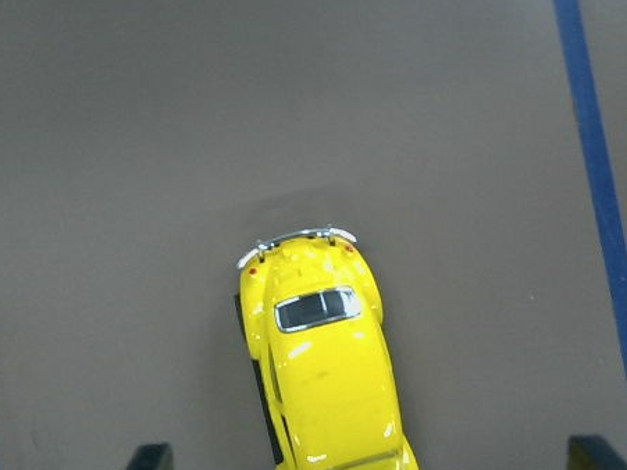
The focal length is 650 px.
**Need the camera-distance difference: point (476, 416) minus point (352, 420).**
40 mm

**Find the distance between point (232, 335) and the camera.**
230 mm

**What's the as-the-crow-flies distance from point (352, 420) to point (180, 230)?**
86 mm

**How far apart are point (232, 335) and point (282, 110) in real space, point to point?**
82 mm

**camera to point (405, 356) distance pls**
238 mm

